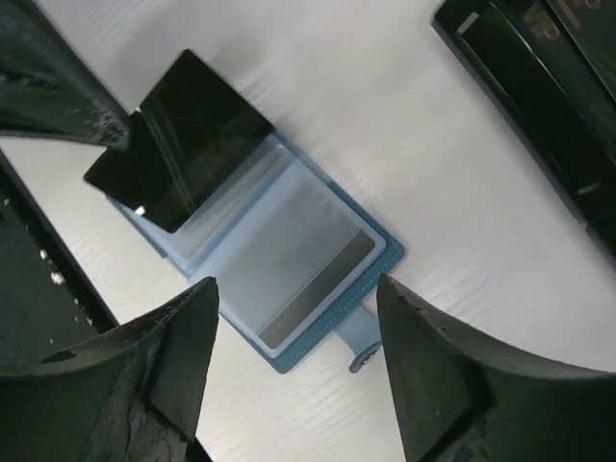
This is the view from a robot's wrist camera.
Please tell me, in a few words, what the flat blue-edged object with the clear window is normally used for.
Holding a card or badge
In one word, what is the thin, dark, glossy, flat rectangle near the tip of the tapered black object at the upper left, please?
Card
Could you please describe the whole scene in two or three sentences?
A blue-edged holder with a clear window lies on a pale, smooth surface, with a dark glossy card partly covering one end of it. Two black gripper fingers reach in from the bottom of the view, and another dark, tapered object comes in from the upper left. More dark objects are visible at the left edge and in the upper right corner.
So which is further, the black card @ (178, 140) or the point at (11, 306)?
The point at (11, 306).
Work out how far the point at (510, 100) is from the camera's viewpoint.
~168 mm.
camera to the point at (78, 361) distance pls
~69 mm.
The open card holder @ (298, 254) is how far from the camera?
~211 mm.
